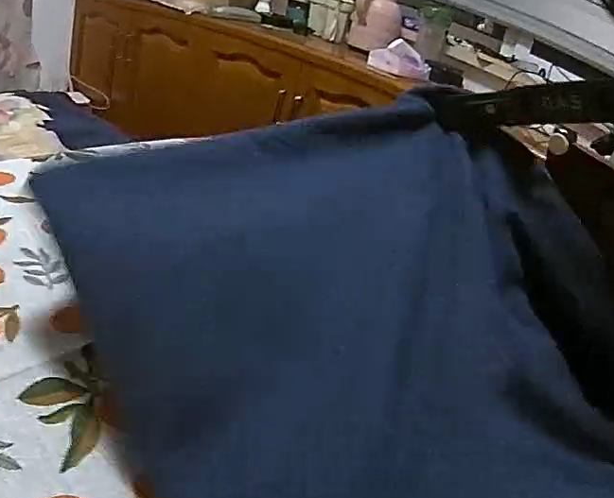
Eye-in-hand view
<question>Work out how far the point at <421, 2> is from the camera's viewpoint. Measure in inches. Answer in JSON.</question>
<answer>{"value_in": 68.3}</answer>
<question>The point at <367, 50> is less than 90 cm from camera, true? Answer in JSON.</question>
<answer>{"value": false}</answer>
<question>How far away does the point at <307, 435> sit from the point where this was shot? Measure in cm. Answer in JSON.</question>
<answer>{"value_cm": 17.9}</answer>
